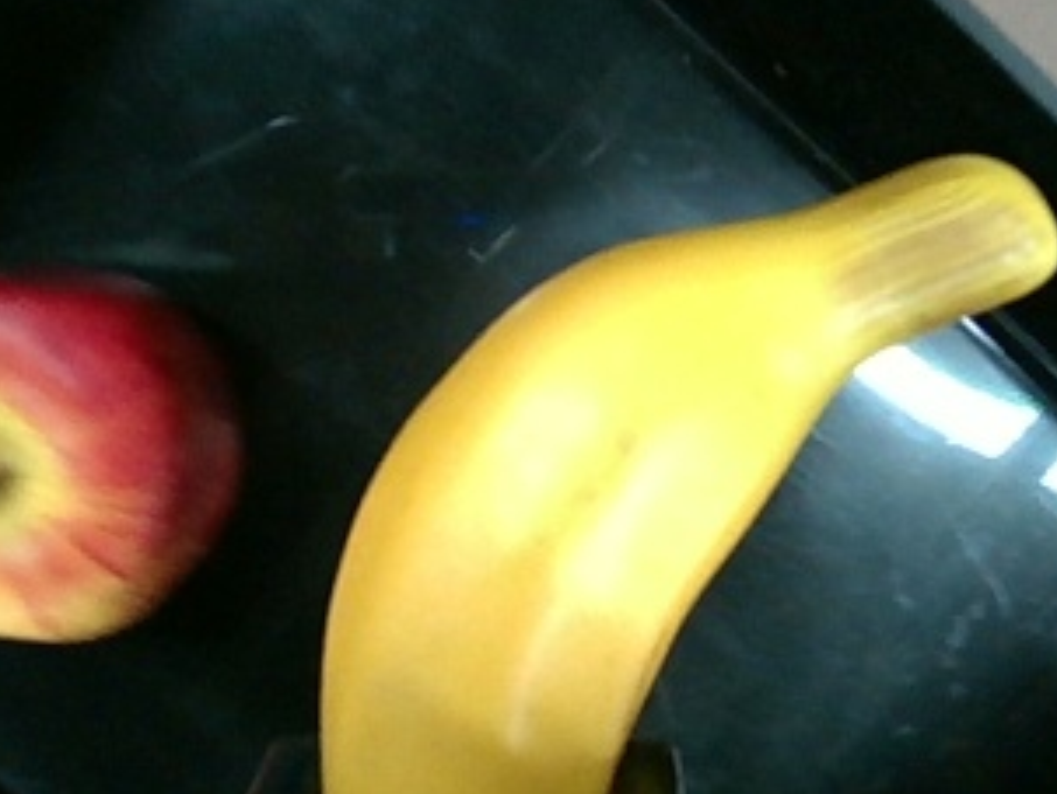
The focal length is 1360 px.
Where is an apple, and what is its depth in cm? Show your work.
Position in the image: (19, 438)
Endpoints: (4, 634), (35, 275)
Span in the image = sqrt((35 - 4)^2 + (634 - 275)^2) = 360 px
True span ≈ 6.0 cm
Distance = focal length * true span / span in the image = 1360 * 6.0 / 360 = 22.7 cm
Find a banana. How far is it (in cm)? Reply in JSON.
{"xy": [547, 522], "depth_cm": 14.1}
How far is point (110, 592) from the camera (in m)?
0.23
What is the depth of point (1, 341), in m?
0.22
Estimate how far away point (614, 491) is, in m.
0.14
